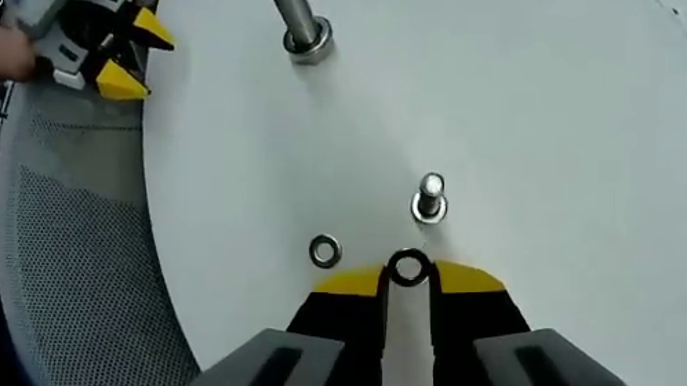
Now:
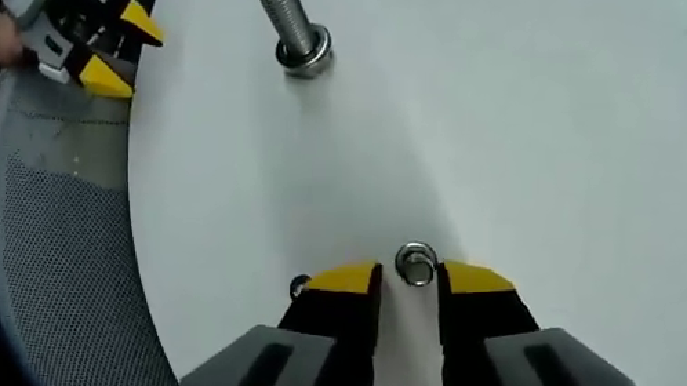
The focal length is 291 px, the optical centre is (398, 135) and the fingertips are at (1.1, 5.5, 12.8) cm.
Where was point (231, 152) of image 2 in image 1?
[246, 138]
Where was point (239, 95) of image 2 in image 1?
[250, 87]
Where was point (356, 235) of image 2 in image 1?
[365, 223]
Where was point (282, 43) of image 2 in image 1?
[289, 32]
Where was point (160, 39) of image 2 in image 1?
[172, 43]
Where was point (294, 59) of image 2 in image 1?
[300, 47]
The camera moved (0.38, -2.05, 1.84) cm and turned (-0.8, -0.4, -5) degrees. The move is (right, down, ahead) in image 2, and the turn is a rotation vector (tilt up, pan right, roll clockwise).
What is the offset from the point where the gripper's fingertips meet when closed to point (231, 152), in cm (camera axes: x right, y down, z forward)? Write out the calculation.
Same point in image 1: (246, 138)
Lens distortion: too large to triangulate
Estimated depth ≈ 16.6 cm
Right of the camera ≈ -10.8 cm
Down from the camera ≈ 1.1 cm
Offset = (right, down, depth) − fingertips = (-10.8, 1.1, 16.6) − (1.1, 5.5, 12.8) = (-11.9, -4.4, 3.8) cm
Would closing now pinch that exact spot? no
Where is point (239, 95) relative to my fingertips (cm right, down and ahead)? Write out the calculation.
Same point in image 1: (250, 87)
Lens distortion: too large to triangulate
Estimated depth ≈ 18.2 cm
Right of the camera ≈ -11.2 cm
Down from the camera ≈ -2.8 cm
Offset = (right, down, depth) − fingertips = (-11.2, -2.8, 18.2) − (1.1, 5.5, 12.8) = (-12.3, -8.3, 5.4) cm
Would closing now pinch that exact spot? no
